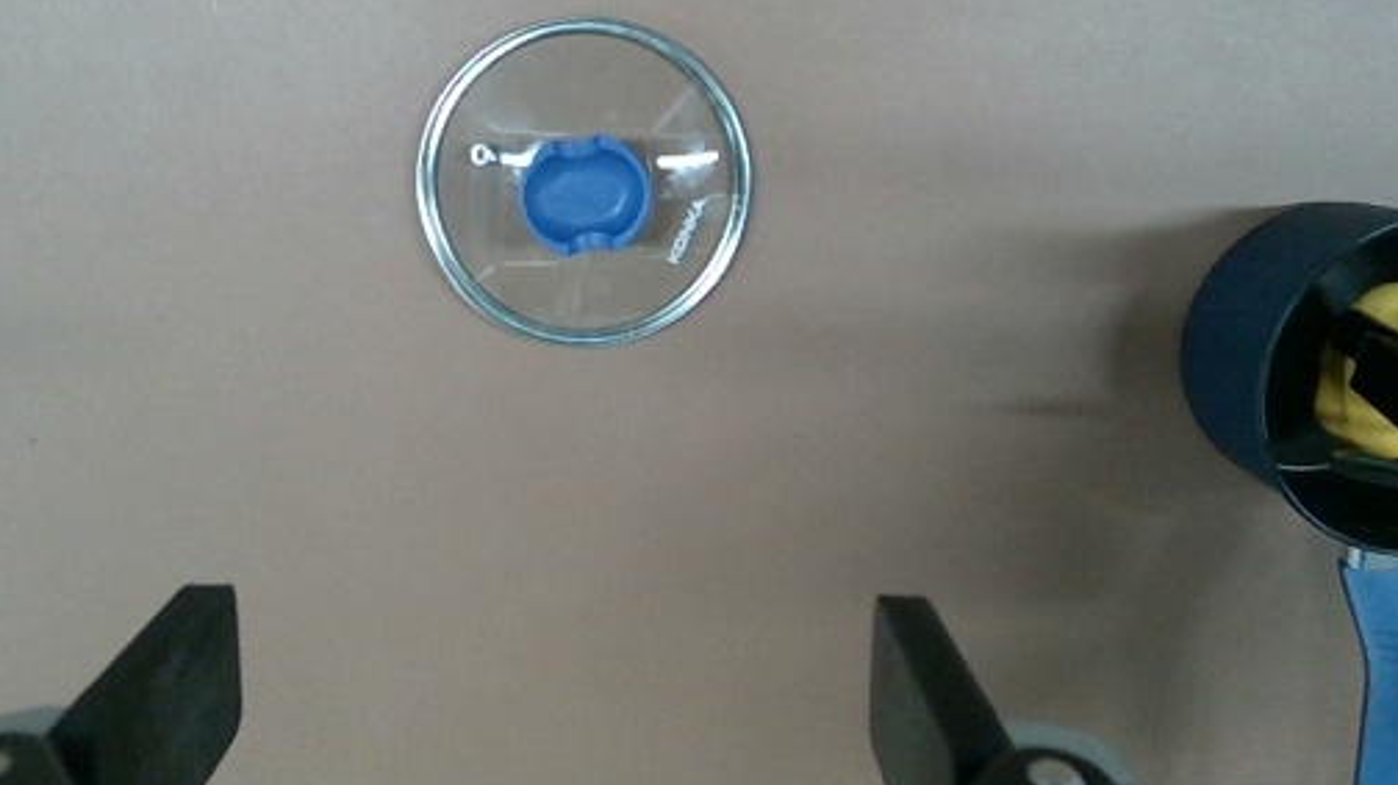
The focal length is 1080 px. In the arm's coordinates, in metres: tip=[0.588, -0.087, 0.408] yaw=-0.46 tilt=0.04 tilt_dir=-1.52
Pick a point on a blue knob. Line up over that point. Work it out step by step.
Blue knob: at (589, 190)
Spot straight below the gripper: (590, 270)
Gap right in the image ≈ 0.001 m
Gap up in the image ≈ 0.047 m
Image right, in the arm's axes = (cos(yaw), sin(yaw)) = (cos(-0.46), sin(-0.46)) = (0.896, -0.444)
Image up, in the arm's axes = (-sin(yaw), cos(yaw)) = (0.444, 0.896)
Move = gap right · image right + gap up · image up = 0.001 · (0.896, -0.444) + 0.047 · (0.444, 0.896) = (0.022, 0.042) m
Target = tip + move = (0.588, -0.087) + (0.022, 0.042) = (0.610, -0.045) m
Length of the move = √(0.022² + 0.042²) = 0.047 m
Lined up to begin with (within 0.02 m)? 0.047 ≥ 0.02, so no
